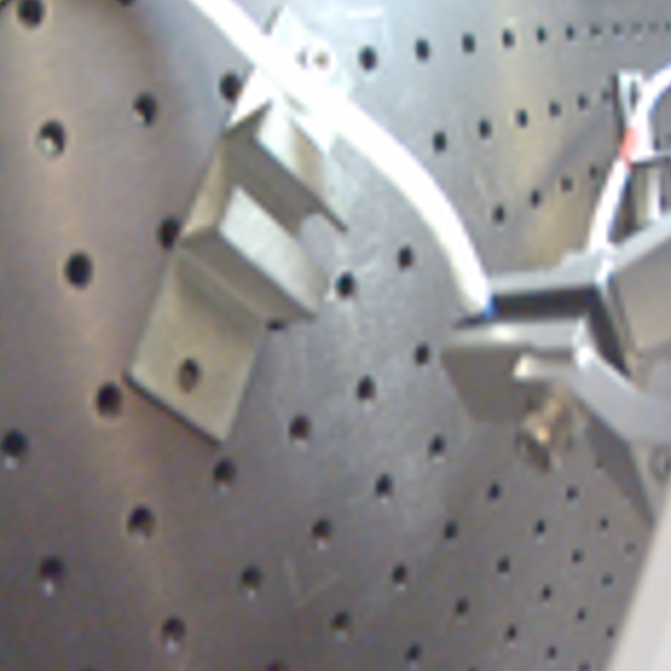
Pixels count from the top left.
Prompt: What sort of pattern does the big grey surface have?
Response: It has rows of evenly spaced round holes.

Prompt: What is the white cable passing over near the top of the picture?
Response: A bent metal bracket

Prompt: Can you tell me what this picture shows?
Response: It shows a blurry close-up of a metal surface dotted with holes, with a bent metal bracket, a white cable and some metal hardware at the right.

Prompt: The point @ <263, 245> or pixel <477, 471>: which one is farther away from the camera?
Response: pixel <477, 471>

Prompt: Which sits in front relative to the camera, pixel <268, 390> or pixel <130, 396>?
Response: pixel <130, 396>

